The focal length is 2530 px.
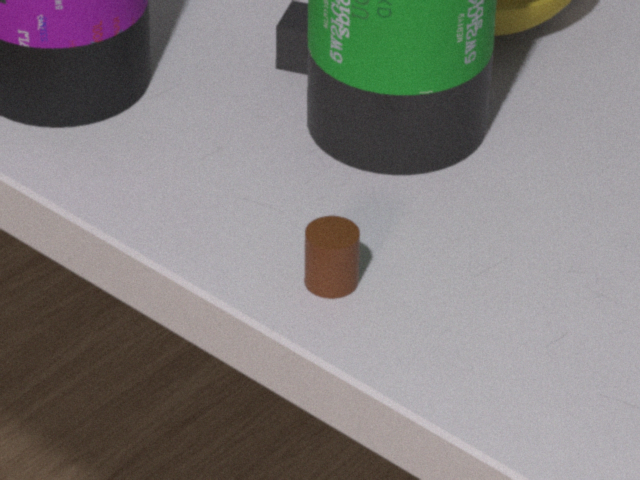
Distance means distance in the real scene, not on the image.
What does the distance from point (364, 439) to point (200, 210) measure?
12.7cm

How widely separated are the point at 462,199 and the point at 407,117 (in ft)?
0.132

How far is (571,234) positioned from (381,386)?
120 millimetres

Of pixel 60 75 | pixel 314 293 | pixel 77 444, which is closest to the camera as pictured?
pixel 314 293

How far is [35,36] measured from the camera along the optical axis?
1027 millimetres

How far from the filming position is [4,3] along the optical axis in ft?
3.353

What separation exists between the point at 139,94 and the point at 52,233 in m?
0.082

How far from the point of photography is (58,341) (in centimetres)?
211.3

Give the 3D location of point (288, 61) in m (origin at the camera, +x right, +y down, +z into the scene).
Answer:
(-0.014, -0.077, 1.087)

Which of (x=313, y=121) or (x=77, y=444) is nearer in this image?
(x=313, y=121)

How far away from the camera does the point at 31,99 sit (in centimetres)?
104.7

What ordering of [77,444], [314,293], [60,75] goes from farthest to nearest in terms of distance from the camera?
[77,444]
[60,75]
[314,293]

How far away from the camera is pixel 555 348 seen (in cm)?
94.8

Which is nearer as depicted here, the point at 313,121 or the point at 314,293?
the point at 314,293

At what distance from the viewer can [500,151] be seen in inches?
41.19

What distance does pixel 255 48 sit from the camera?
110.4 centimetres

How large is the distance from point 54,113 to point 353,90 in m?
0.129

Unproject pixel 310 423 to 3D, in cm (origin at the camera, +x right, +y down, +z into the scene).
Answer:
(-0.8, 14.8, 203.8)

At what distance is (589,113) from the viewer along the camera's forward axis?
1069mm

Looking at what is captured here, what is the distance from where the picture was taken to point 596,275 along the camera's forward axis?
3.225 ft

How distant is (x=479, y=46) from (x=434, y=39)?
2.6cm

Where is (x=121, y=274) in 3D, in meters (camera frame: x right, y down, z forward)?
(-0.079, 0.014, 1.002)

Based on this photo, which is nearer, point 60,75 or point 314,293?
point 314,293
